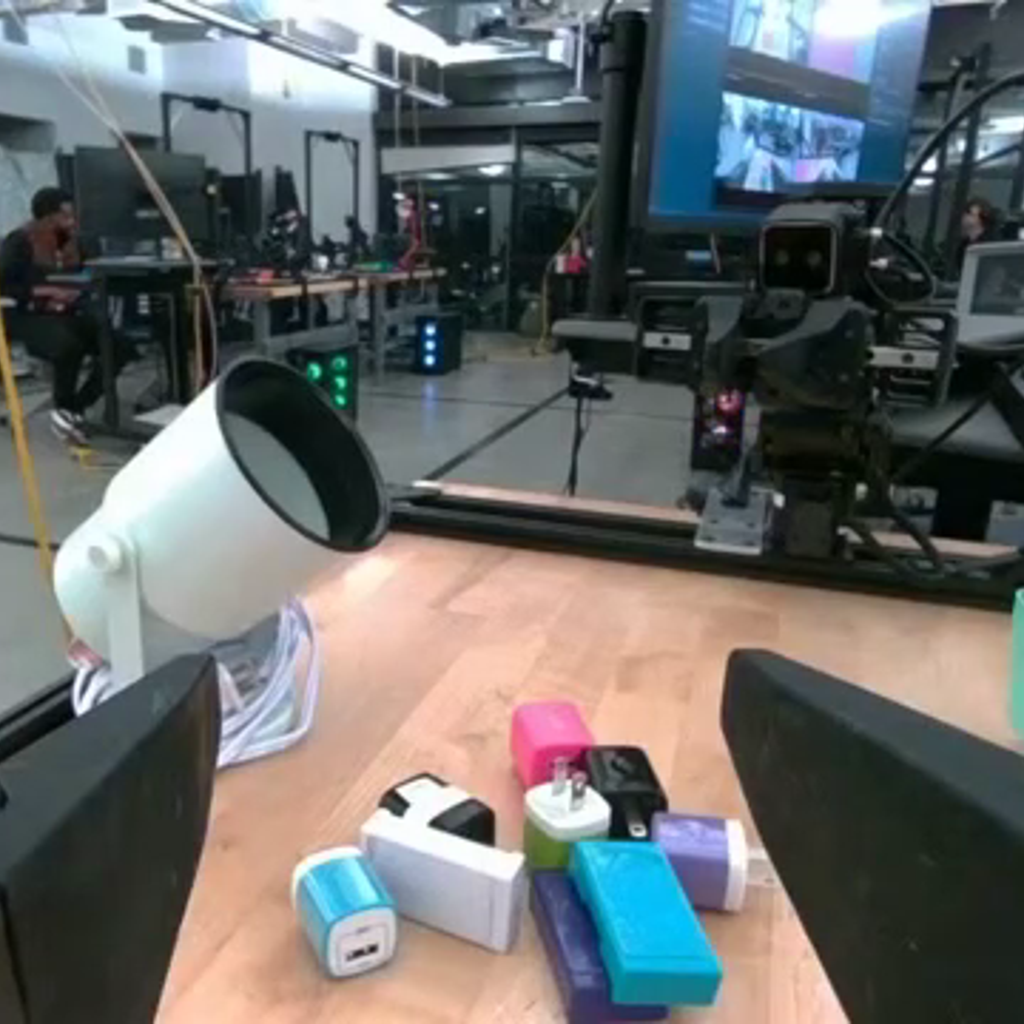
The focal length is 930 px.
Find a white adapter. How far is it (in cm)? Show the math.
Pixel: (453, 880)
Opposite edges: (367, 858), (522, 906)
Apparent size = sqrt((522 - 367)^2 + (906 - 858)^2) = 162 px
Real size ≈ 6.4 cm
Distance = focal length * real size / apparent size = 930 * 6.4 / 162 = 36.7 cm
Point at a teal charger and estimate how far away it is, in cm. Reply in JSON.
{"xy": [664, 965], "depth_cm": 29.8}
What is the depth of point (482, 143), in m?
5.78
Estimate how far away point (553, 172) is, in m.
5.68
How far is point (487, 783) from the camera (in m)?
0.45
